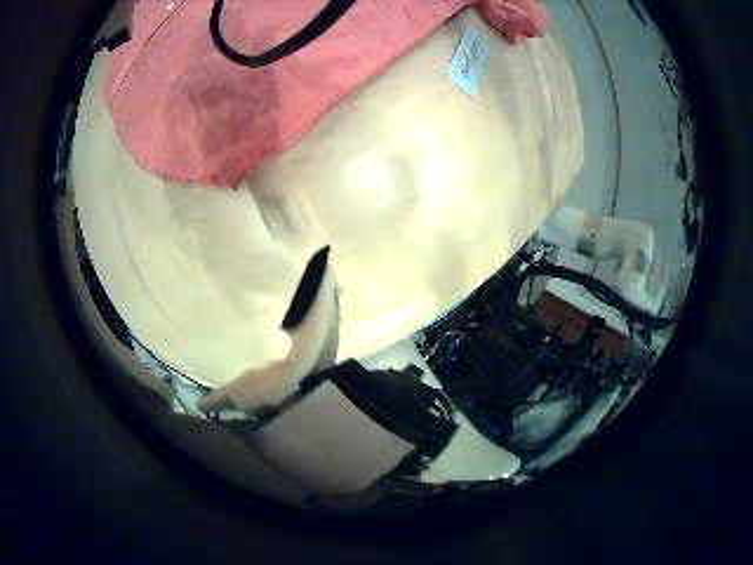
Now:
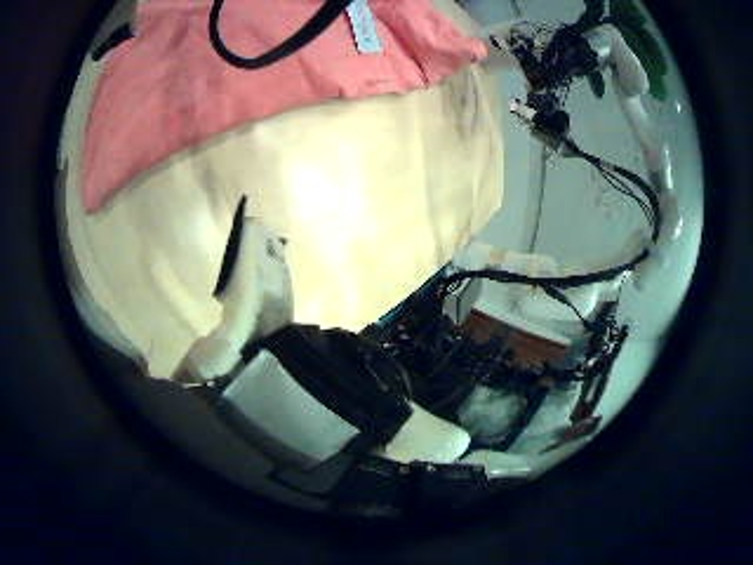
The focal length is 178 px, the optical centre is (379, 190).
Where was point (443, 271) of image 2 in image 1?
[526, 246]
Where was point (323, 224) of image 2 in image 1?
[351, 168]
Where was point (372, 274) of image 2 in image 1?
[440, 250]
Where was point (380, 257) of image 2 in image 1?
[450, 224]
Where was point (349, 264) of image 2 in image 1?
[402, 236]
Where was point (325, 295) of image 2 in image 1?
[367, 284]
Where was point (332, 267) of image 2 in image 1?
[375, 240]
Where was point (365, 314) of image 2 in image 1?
[429, 308]
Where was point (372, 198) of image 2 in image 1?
[431, 126]
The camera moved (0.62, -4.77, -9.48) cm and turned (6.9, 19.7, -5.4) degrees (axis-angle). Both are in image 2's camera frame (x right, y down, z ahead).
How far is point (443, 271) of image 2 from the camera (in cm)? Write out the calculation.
Match in image 1: (526, 246)
Lens distortion: too large to triangulate
Depth by eye ~ 50.8 cm
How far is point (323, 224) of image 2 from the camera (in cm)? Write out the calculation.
Match in image 1: (351, 168)
Lens distortion: small
Without the rotation = (351, 168) rotated by (-6.9, -19.7, 5.4) degrees = (284, 182)
Shift in y = 182 - 224 = -42 px
Pixels from centre = 182 - 190 = -8 px
Depth = (focal length * move down - pixels from centre * move ahead) / shift = (178 * (-4.77) - (-8) * (-9.48)) / (-42) = (-849.06 - 75.84) / (-42) = -924.9 / (-42) = 22.0 cm
